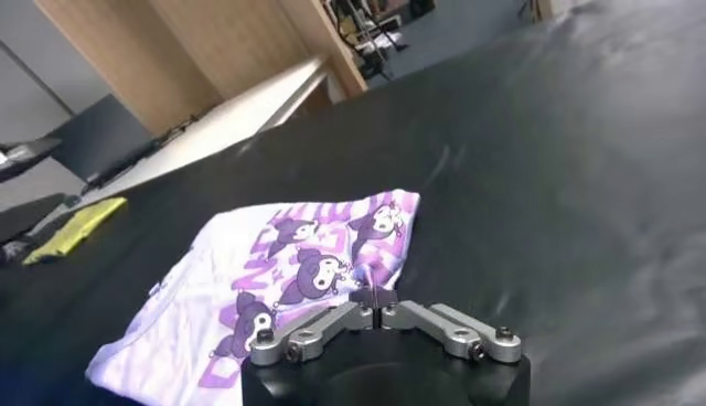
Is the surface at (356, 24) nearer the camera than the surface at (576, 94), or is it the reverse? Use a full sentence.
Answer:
Comparing the surface at (356, 24) with the surface at (576, 94), the nearer to the camera is the surface at (576, 94).
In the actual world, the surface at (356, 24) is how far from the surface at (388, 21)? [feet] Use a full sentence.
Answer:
From the surface at (356, 24) to the surface at (388, 21) it is 2 ft.
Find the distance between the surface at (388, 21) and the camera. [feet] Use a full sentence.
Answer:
The camera's distance to the surface at (388, 21) comes out to 16 ft.
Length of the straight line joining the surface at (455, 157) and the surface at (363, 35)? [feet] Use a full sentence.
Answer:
In the real scene, the surface at (455, 157) and the surface at (363, 35) are separated by 15 ft, point to point.
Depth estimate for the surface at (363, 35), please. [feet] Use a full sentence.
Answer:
The camera sees the surface at (363, 35) at a depth of 14 ft.
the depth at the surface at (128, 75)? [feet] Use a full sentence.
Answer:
Relative to the camera, the surface at (128, 75) sits at a depth of 6 ft.
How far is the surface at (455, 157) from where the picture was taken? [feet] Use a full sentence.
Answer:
The depth of the surface at (455, 157) is 1 ft.
